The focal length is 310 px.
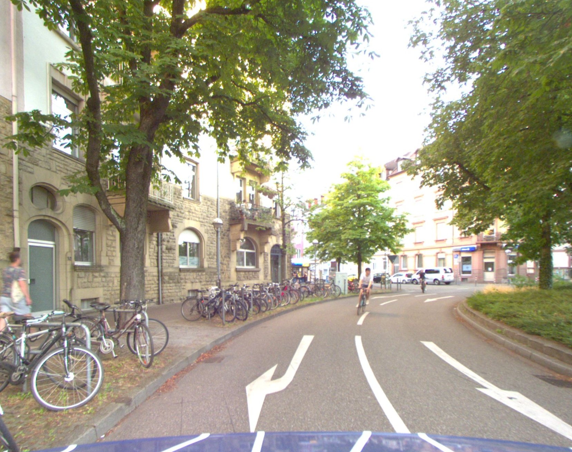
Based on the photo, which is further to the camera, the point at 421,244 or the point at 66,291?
the point at 421,244

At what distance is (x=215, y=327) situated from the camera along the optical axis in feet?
28.5

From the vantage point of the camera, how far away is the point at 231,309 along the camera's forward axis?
8.74 m

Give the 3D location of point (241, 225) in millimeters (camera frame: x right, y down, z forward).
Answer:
(-2694, -6, 18256)

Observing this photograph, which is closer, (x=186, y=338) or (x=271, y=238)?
(x=186, y=338)

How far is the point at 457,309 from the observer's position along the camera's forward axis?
13981mm

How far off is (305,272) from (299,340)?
104 ft

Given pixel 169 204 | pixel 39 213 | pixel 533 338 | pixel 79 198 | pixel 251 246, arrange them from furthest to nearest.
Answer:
pixel 251 246
pixel 169 204
pixel 39 213
pixel 533 338
pixel 79 198

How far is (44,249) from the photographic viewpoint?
8.61 metres

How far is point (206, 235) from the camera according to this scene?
654 inches

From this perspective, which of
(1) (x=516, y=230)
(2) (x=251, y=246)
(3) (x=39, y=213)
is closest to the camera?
(3) (x=39, y=213)

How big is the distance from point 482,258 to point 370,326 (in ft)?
110

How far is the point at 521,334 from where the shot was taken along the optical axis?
7.03 m

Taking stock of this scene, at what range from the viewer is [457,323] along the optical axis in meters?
10.5

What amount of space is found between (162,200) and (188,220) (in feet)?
8.18

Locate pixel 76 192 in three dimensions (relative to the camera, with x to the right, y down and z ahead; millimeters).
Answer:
(-4231, -667, 6140)

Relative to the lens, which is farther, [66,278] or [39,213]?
[66,278]

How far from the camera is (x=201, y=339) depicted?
7.17 meters

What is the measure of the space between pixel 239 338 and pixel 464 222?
12.9 metres

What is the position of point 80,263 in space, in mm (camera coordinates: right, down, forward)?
(-7293, 1294, 10411)

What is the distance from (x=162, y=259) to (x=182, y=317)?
4.01 m

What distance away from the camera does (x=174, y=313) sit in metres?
11.2

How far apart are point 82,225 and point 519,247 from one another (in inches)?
782
